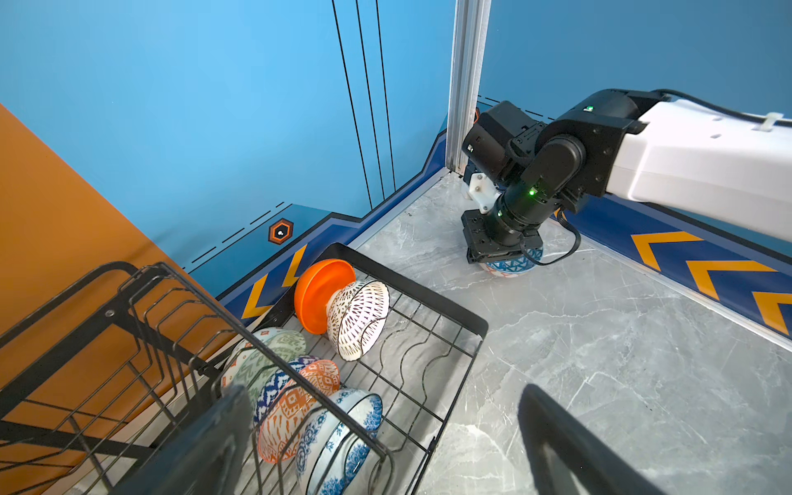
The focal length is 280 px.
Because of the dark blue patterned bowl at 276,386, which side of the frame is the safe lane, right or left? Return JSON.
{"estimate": "right"}
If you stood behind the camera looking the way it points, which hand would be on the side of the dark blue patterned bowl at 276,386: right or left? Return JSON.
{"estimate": "left"}
